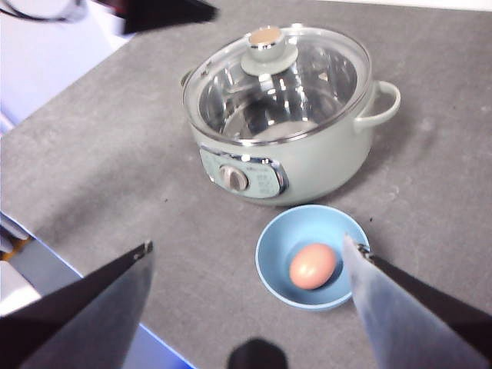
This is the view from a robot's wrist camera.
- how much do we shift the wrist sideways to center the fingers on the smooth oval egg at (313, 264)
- 0.067 m to the right
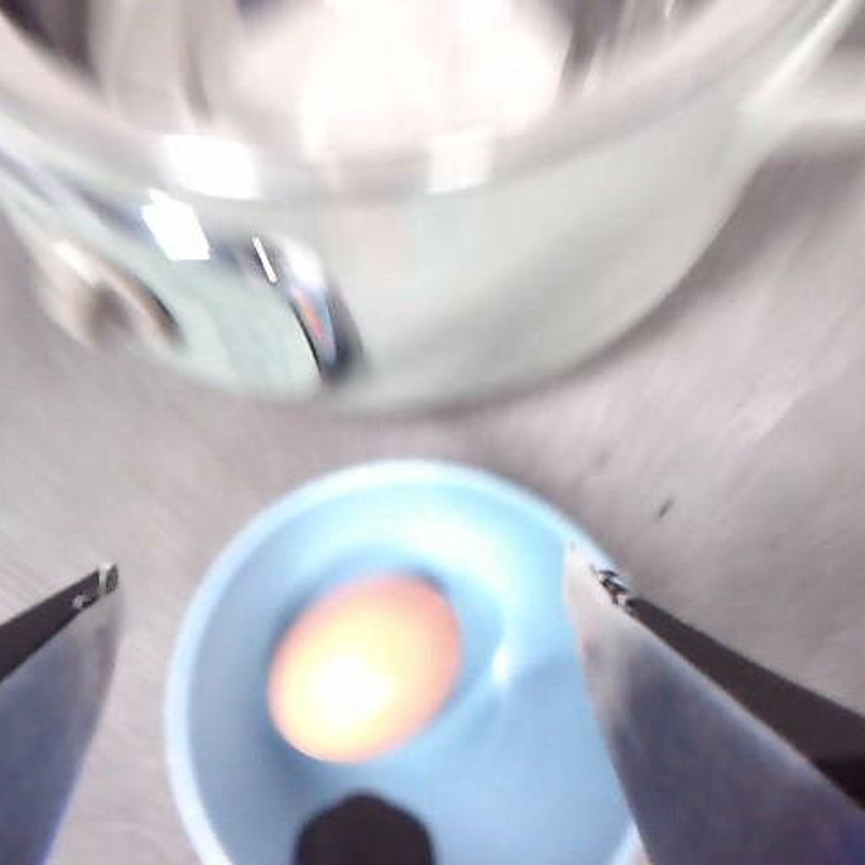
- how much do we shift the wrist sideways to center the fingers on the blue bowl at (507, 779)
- 0.044 m to the right
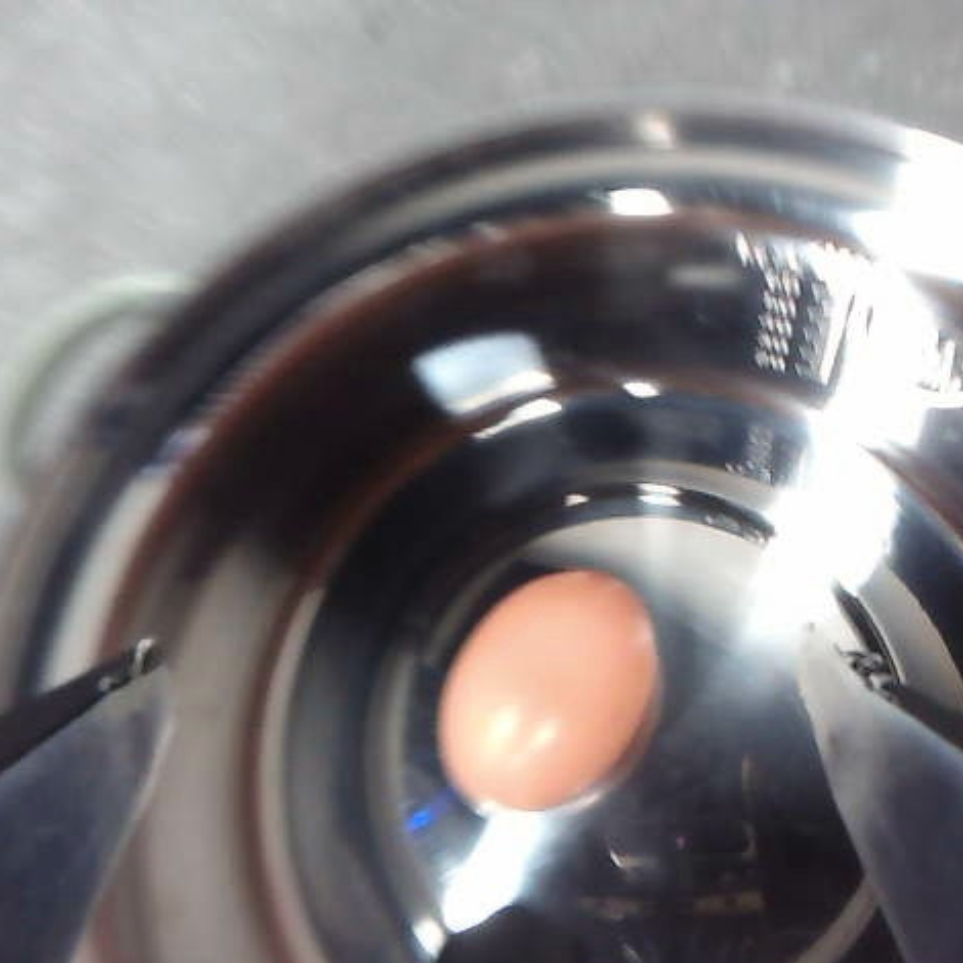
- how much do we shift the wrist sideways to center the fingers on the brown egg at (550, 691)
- 0.012 m to the right
